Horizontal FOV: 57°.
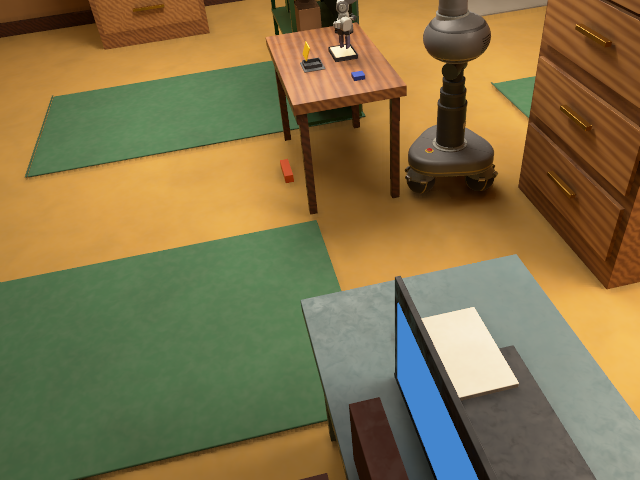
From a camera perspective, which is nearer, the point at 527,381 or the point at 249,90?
the point at 527,381

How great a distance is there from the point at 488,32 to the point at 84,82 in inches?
147.57

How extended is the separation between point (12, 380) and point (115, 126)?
2.378 meters

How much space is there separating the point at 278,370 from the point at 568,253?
1.597 meters

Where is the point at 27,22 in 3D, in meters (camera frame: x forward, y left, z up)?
(6.324, 3.157, 2.347)

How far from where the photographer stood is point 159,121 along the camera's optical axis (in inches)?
176.15

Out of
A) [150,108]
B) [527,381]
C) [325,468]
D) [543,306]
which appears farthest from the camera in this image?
[150,108]

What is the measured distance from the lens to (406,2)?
20.153 ft

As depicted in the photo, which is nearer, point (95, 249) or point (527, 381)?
point (527, 381)

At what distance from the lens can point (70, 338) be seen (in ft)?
9.195

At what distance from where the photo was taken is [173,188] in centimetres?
377.1

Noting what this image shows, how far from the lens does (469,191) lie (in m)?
3.477

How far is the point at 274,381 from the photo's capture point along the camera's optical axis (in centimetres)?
250.8

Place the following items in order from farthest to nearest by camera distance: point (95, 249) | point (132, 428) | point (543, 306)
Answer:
point (95, 249)
point (132, 428)
point (543, 306)

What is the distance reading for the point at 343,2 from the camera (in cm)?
314.2

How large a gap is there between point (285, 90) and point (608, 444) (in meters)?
2.357

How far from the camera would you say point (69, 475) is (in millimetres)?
2248

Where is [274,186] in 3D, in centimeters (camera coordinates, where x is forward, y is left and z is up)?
(369.1, 28.7, 33.7)

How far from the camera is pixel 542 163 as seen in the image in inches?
121.79

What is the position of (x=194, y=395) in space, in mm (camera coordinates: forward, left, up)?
(2487, 533, -660)

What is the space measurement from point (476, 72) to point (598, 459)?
12.754 feet

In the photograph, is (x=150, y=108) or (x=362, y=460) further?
(x=150, y=108)

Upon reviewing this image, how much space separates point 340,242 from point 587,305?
4.154 ft
